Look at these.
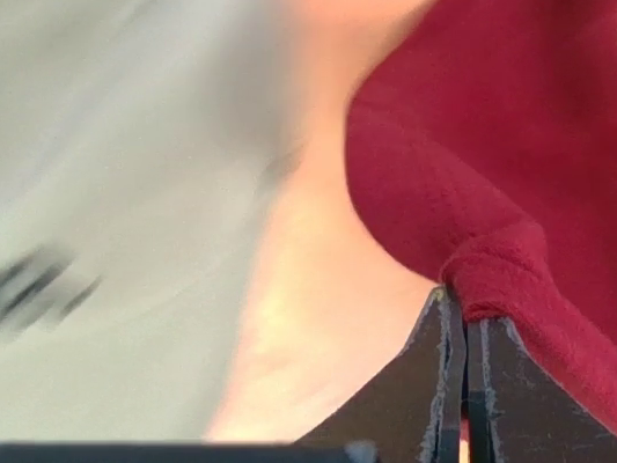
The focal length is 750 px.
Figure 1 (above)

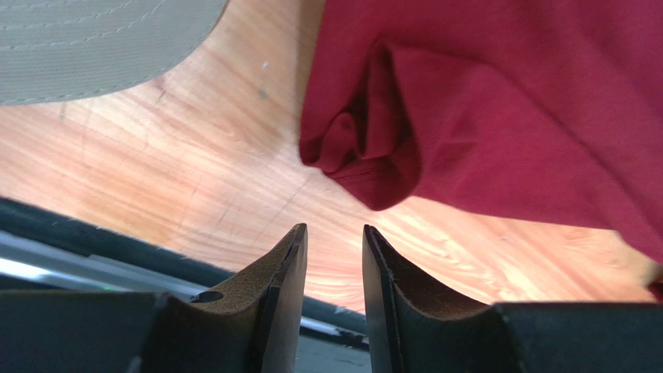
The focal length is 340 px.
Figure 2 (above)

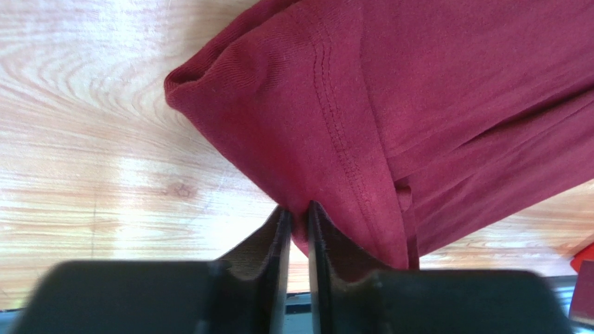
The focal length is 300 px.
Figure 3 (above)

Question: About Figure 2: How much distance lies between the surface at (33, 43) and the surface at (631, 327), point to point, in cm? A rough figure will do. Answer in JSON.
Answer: {"answer_cm": 15}

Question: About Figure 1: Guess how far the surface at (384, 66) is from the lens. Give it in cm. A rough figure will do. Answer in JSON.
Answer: {"answer_cm": 35}

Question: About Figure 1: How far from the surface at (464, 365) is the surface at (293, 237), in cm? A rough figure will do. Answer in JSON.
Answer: {"answer_cm": 26}

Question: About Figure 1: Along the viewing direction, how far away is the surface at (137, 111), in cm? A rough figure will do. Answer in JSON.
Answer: {"answer_cm": 33}

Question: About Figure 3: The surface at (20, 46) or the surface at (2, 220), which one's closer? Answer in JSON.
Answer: {"answer": "surface at (20, 46)"}

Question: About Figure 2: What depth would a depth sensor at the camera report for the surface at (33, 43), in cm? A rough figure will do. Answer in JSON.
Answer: {"answer_cm": 10}

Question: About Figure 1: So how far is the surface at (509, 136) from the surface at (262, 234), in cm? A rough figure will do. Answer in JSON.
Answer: {"answer_cm": 13}

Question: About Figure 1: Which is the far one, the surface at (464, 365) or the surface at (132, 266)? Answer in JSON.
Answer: {"answer": "surface at (132, 266)"}

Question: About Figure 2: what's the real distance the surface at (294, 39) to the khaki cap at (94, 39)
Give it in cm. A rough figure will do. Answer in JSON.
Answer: {"answer_cm": 8}

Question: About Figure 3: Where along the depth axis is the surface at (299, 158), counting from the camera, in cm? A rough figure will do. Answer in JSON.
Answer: {"answer_cm": 15}

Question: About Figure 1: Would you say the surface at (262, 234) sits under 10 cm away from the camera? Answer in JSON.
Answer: {"answer": false}

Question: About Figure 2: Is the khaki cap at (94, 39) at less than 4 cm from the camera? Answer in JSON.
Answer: {"answer": false}

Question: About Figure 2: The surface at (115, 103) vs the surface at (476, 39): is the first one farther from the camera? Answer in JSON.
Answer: {"answer": false}

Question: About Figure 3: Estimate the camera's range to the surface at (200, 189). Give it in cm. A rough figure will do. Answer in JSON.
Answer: {"answer_cm": 16}

